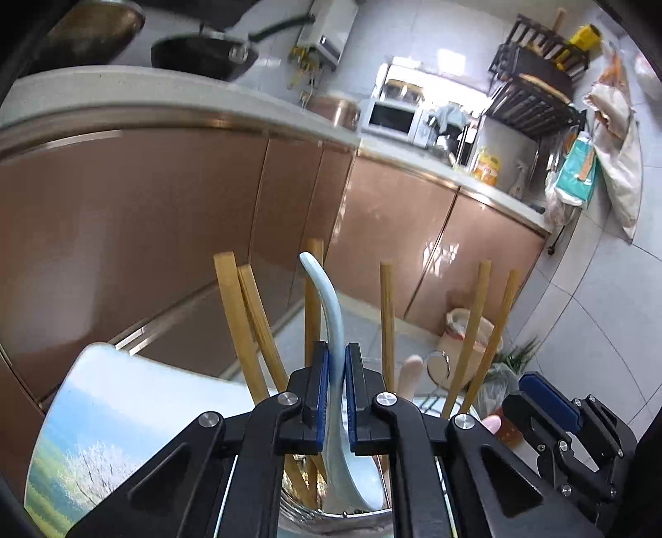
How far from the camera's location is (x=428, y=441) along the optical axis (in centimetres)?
6.1

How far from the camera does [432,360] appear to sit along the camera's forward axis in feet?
3.212

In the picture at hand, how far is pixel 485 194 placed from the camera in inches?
31.94

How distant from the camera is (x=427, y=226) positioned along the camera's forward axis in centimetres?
96.1

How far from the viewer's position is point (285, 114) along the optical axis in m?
0.453

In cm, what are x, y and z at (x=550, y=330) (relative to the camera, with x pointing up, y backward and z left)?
(-19.5, -72.7, -85.2)

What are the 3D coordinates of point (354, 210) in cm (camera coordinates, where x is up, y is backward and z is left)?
(30.0, -105.1, -7.9)

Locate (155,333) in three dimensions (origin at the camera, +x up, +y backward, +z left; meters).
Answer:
(-0.095, -0.378, 0.333)

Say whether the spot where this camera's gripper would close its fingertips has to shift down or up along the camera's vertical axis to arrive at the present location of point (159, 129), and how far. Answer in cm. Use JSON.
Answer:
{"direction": "up", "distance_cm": 23.8}

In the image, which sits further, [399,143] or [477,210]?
[399,143]

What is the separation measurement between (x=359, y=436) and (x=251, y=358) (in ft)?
0.175

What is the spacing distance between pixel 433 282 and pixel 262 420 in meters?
1.067

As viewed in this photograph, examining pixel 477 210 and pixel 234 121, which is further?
pixel 477 210

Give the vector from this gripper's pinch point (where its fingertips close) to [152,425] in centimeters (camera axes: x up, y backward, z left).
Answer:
(-11.6, -5.3, 19.3)

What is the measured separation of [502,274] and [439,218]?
1.192 feet

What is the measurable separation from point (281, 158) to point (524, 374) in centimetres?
60.1

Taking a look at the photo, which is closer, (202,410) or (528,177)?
(202,410)

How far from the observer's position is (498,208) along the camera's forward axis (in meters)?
0.813

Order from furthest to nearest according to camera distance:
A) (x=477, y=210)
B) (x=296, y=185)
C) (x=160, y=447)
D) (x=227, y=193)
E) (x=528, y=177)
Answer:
(x=528, y=177)
(x=477, y=210)
(x=296, y=185)
(x=227, y=193)
(x=160, y=447)

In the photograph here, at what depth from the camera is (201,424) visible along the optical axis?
0.064 meters

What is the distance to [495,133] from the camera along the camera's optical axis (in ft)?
3.526

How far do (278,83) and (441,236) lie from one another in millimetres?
1137

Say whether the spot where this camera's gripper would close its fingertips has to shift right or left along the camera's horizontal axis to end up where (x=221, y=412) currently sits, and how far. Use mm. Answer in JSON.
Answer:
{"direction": "left", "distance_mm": 126}

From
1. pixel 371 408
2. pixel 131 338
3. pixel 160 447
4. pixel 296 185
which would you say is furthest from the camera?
pixel 296 185

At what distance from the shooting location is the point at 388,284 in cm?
13.0

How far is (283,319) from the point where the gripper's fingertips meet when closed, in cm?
92.4

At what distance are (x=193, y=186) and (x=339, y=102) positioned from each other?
3.698ft
